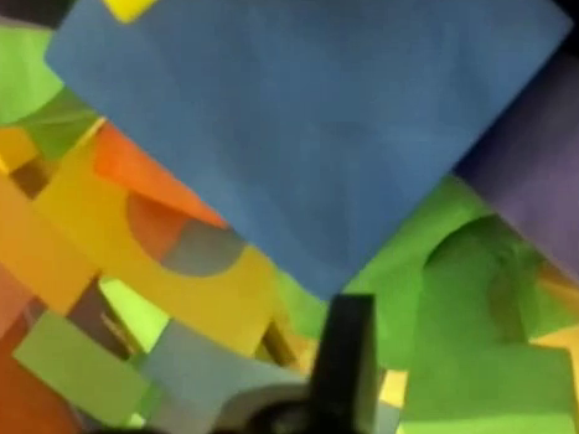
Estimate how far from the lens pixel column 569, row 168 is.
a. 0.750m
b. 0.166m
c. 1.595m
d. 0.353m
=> b. 0.166m
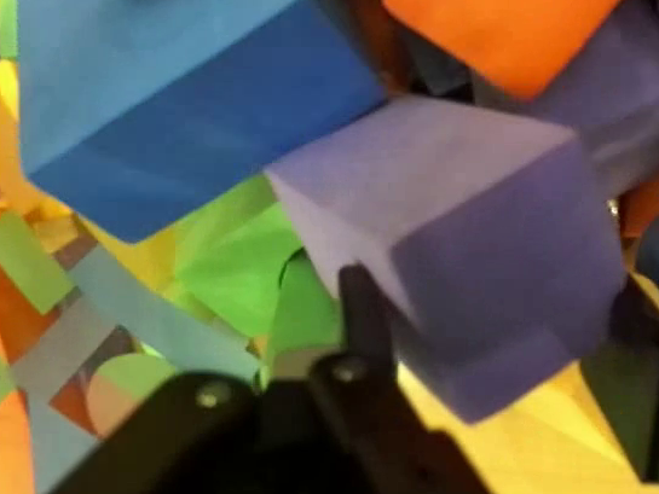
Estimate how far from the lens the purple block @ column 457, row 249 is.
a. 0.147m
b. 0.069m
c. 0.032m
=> a. 0.147m
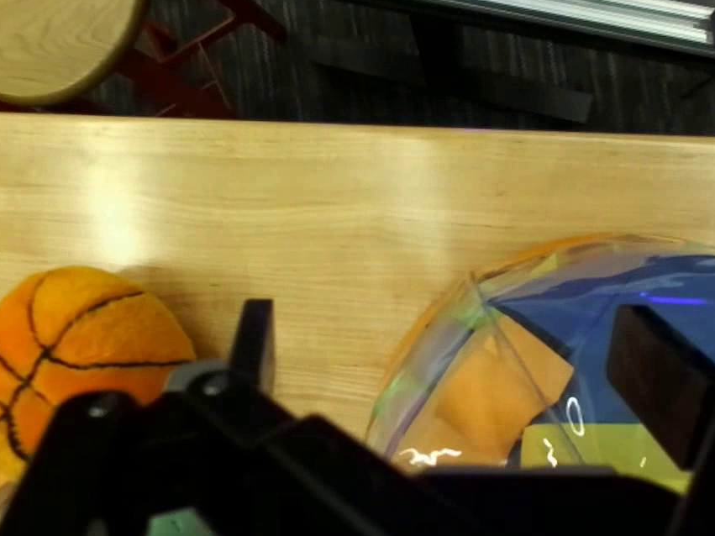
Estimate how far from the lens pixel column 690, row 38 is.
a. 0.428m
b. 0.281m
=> a. 0.428m
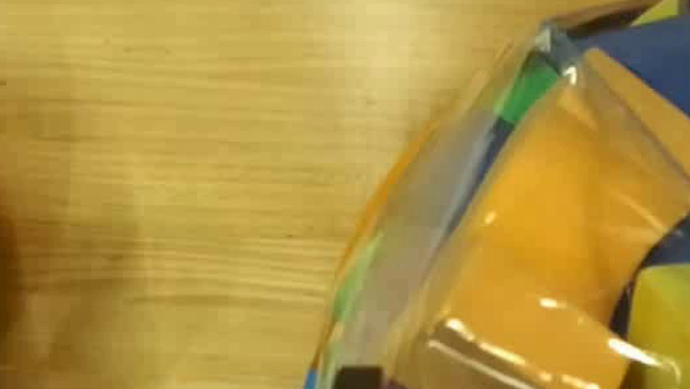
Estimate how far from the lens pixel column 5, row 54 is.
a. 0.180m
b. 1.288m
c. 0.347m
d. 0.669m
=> c. 0.347m
